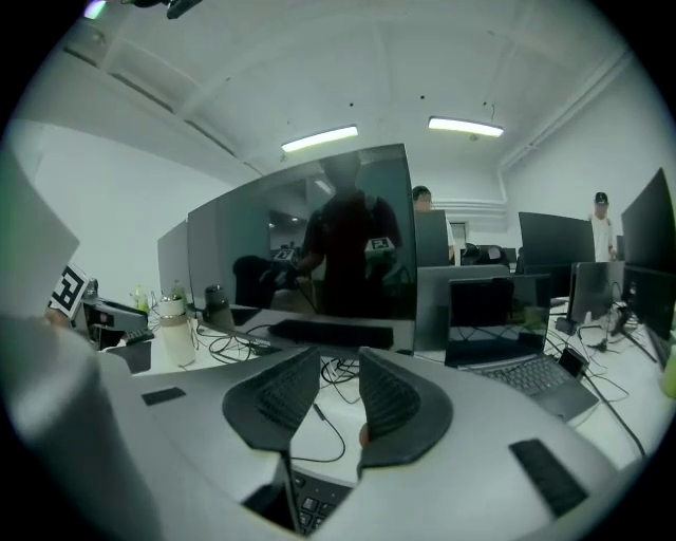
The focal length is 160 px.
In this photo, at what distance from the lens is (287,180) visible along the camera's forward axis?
0.269 metres

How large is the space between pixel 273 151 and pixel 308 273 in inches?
150.01

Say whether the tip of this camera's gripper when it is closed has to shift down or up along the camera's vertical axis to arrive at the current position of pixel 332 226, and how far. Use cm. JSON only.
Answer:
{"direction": "up", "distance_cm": 12.2}

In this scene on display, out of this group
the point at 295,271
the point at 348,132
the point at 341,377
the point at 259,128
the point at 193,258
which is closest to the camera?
the point at 295,271

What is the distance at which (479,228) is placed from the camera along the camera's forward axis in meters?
2.814

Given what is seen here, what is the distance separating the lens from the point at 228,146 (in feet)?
7.607

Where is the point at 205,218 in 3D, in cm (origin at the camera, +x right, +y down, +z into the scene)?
(-37.1, -14.1, 35.4)

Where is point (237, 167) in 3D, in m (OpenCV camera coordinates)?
(-2.118, -2.110, 2.641)

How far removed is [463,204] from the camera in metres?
2.517

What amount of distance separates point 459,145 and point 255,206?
390.0cm

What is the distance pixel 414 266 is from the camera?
22.2 centimetres

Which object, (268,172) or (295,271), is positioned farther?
(268,172)

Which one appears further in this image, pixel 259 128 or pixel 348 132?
pixel 259 128

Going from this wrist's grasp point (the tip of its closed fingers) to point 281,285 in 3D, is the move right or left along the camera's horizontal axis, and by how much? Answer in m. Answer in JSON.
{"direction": "left", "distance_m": 0.104}

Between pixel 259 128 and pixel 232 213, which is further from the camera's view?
pixel 259 128

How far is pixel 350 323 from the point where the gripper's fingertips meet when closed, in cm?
16.1

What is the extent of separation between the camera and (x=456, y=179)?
2598 millimetres

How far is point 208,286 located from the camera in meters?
0.373

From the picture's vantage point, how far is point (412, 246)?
0.220 meters

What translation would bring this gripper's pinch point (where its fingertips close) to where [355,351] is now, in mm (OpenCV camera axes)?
(35, 92, 156)

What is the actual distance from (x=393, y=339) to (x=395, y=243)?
15.4 cm

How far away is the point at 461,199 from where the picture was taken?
252.5 centimetres

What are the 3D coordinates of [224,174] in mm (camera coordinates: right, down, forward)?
(-2129, -1750, 2323)

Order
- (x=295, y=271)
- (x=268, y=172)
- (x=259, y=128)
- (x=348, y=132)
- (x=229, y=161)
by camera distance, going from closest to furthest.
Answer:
1. (x=295, y=271)
2. (x=348, y=132)
3. (x=259, y=128)
4. (x=229, y=161)
5. (x=268, y=172)

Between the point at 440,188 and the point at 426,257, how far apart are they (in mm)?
3240

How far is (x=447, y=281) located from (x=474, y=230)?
3776mm

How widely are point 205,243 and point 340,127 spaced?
241.3cm
